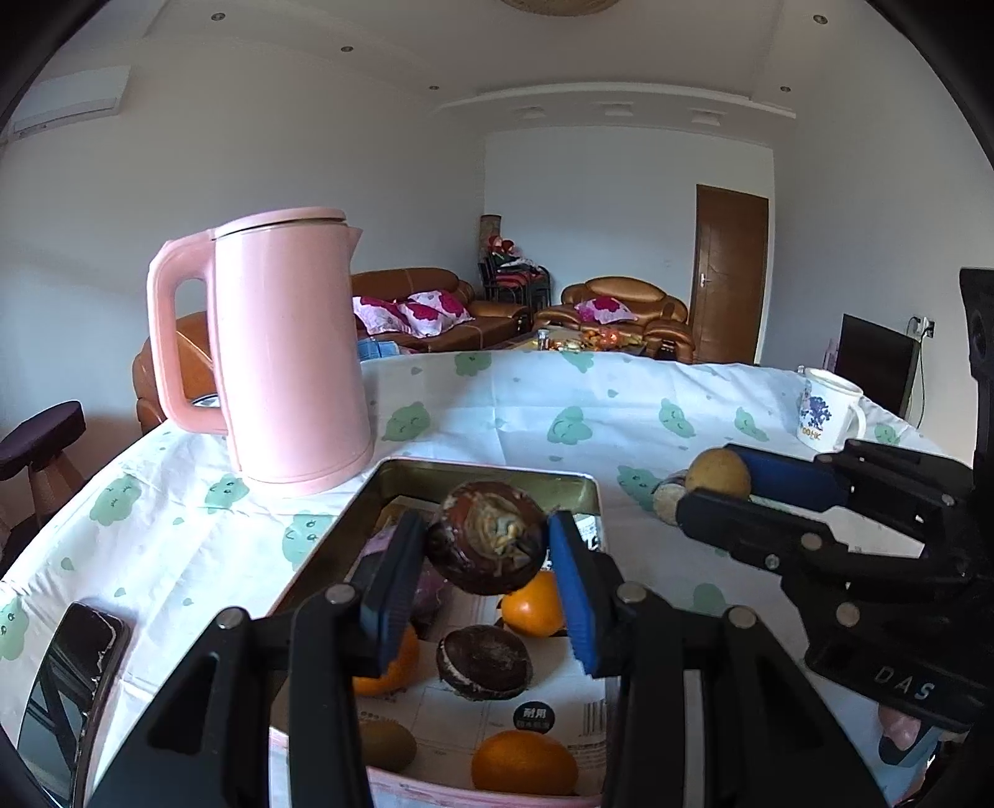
1. Is the dark brown fruit near (488, 542) small enough across to fit a 60 millimeters opening? Reply YES or NO.
YES
2. What's the straight distance from the orange near (533, 610) over to the dark brown fruit near (488, 542)?
The distance from the orange near (533, 610) to the dark brown fruit near (488, 542) is 81 millimeters.
3. What depth would a depth sensor at the camera report for the dark brown fruit near (488, 542)?
The camera's distance to the dark brown fruit near (488, 542) comes out to 109 millimeters.
